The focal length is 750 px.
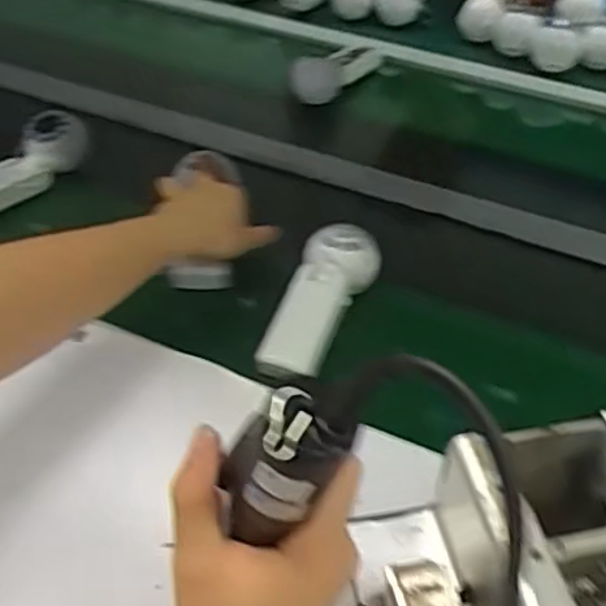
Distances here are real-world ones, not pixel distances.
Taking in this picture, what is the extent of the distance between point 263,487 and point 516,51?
1.059m

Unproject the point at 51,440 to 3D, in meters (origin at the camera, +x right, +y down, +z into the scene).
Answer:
(-0.183, 0.100, 0.549)

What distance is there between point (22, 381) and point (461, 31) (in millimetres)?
906

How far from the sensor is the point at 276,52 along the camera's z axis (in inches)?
52.77

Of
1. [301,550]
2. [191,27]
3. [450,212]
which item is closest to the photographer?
[301,550]

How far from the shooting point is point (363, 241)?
691 millimetres

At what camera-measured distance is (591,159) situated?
45.99 inches

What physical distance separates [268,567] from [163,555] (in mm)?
185

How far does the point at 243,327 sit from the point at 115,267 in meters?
0.172

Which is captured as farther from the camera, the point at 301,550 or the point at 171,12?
the point at 171,12

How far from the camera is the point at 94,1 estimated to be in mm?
1519

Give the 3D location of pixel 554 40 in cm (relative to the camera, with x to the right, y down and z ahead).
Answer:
(37.5, -39.0, 112.9)

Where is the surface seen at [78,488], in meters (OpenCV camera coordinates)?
(-0.155, 0.128, 0.519)

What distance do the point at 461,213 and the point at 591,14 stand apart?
488mm

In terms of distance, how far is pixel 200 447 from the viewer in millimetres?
327

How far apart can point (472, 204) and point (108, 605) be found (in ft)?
1.854

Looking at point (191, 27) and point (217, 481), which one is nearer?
point (217, 481)

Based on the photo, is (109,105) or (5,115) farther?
(5,115)

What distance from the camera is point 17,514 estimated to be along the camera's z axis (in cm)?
49.7

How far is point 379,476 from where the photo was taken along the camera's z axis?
0.556 metres

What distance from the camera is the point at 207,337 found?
0.693 m

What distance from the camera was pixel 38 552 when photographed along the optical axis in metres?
0.483

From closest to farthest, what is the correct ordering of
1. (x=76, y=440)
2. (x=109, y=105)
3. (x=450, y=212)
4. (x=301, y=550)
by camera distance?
(x=301, y=550) → (x=76, y=440) → (x=450, y=212) → (x=109, y=105)
